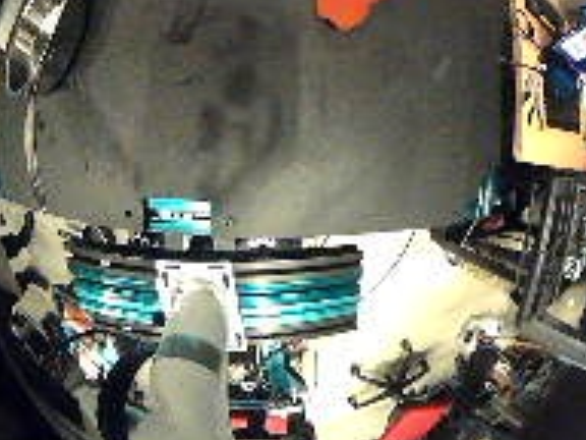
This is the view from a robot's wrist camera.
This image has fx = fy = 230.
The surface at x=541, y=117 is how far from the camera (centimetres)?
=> 33.3 cm
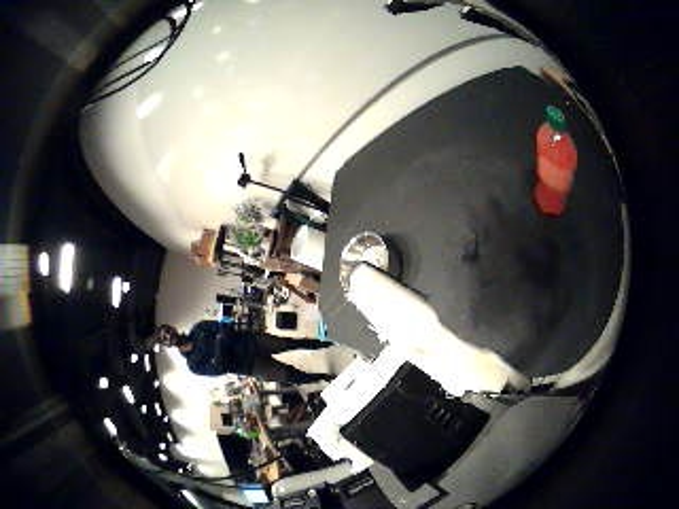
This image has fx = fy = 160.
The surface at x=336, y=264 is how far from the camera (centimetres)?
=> 68.9 cm
